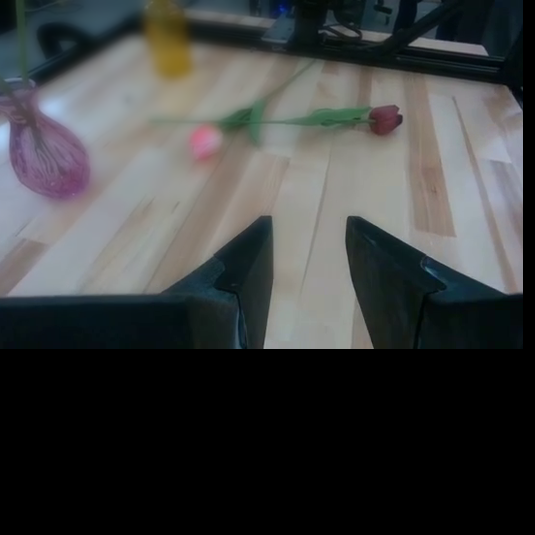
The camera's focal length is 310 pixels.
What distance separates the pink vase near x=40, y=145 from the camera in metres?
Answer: 0.271 m
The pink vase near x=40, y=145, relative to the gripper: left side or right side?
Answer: left
